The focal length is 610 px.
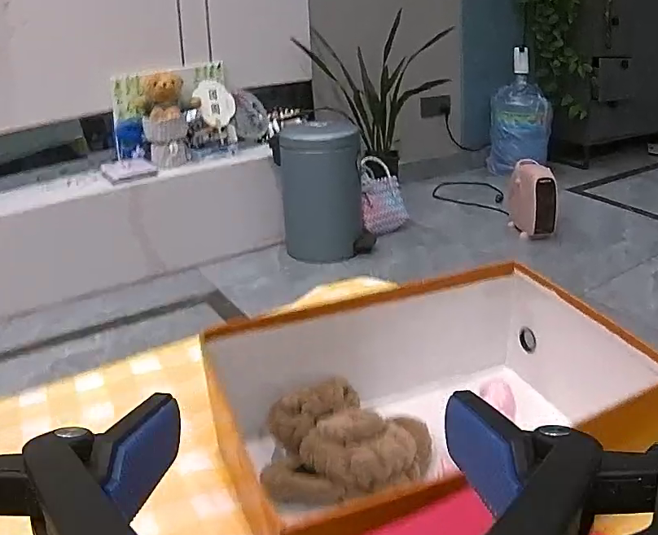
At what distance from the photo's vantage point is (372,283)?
77.0 centimetres

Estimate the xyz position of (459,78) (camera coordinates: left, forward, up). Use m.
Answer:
(-0.573, 2.516, 0.820)

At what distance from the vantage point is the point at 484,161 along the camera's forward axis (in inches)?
107.65

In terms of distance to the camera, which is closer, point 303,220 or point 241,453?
point 241,453

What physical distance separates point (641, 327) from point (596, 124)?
1.550m

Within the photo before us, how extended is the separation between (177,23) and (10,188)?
0.753 m

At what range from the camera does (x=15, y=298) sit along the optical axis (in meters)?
1.582

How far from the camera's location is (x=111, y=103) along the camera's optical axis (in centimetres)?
180.2

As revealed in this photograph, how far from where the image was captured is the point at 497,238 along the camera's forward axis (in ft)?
6.437

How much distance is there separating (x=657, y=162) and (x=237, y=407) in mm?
2950

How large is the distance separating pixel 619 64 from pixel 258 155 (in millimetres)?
1870

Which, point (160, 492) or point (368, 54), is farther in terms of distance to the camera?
point (368, 54)

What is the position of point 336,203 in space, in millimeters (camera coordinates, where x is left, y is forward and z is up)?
(-23, 1801, 189)

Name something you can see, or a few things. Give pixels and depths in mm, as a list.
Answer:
- orange box (640, 404): 350 mm
- brown plush toy (347, 439): 426 mm

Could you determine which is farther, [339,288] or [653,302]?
[653,302]

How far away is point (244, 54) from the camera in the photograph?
6.518 feet

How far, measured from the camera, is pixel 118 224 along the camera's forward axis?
1.687 metres

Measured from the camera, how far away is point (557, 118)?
2.663 metres
